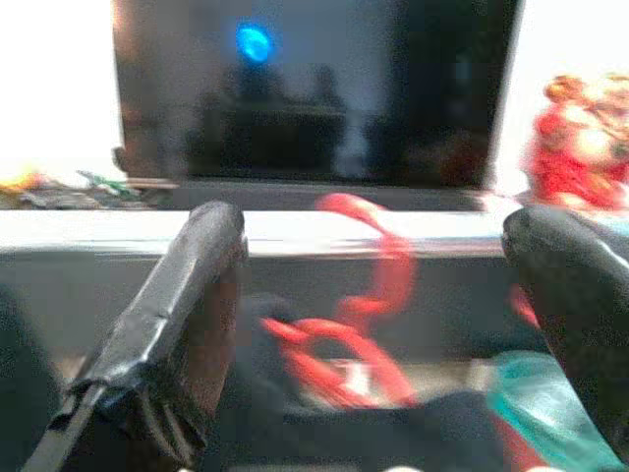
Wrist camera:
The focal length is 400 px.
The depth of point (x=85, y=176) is 1079 millimeters.
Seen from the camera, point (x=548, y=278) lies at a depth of 82 millimeters.
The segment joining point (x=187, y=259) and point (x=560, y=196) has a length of 1174 millimeters.
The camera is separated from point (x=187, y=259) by 71 millimeters.
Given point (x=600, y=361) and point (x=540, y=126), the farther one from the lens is point (x=540, y=126).
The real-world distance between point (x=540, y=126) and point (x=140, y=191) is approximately 1071 millimeters.
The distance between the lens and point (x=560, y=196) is 1035 millimeters.
